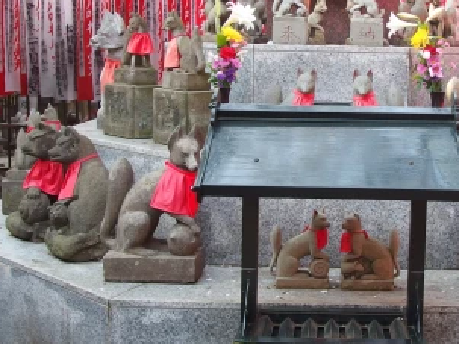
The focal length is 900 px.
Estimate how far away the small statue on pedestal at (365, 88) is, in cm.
673.8
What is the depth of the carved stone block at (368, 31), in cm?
784.0
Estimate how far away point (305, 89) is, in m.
6.70
